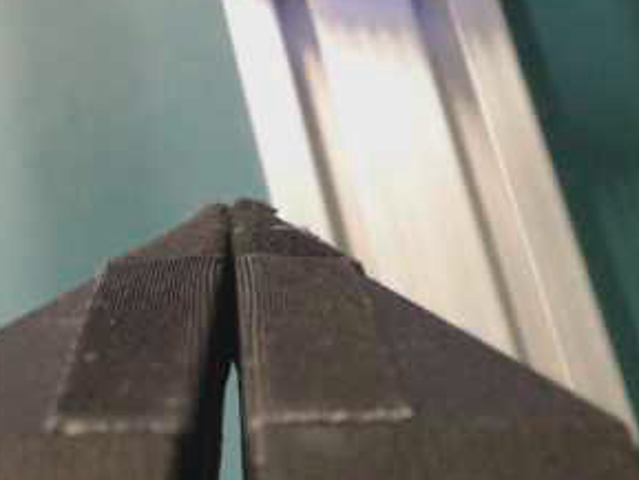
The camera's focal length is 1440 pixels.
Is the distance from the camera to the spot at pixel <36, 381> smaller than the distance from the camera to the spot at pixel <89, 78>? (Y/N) Y
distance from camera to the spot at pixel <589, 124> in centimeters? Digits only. 32.0
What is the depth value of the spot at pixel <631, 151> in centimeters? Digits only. 31.7
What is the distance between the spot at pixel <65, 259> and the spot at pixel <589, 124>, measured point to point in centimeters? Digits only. 12.1
